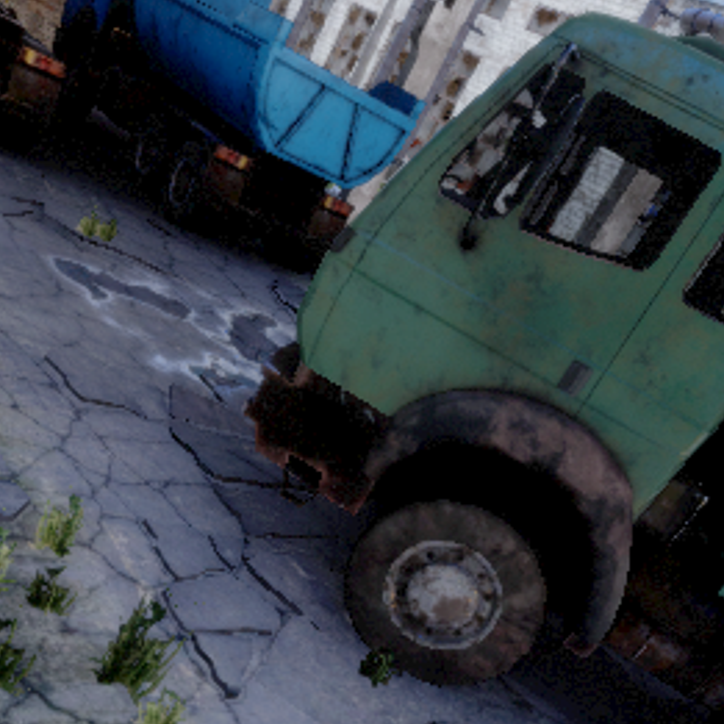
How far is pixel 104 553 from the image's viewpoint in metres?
5.13

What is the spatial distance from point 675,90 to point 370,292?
1738 millimetres

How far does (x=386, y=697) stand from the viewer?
5.14 m

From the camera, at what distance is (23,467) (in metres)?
5.59

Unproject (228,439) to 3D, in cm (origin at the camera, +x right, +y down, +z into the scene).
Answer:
(-119, 72, 777)

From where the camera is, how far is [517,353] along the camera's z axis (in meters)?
5.17

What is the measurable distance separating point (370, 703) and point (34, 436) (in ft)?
9.77

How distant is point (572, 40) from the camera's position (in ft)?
16.4

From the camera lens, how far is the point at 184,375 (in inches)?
344

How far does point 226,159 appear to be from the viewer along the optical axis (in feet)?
46.8

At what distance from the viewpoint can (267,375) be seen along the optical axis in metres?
5.51

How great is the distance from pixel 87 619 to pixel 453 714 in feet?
7.95

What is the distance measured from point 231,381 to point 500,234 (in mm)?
4476

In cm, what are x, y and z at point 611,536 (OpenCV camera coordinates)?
(138, 102, 509)

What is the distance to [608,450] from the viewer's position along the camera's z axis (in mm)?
5110

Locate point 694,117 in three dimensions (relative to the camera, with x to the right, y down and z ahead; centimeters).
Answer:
(156, -108, 491)

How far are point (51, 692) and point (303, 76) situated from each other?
11508mm

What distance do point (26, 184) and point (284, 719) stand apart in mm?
9852
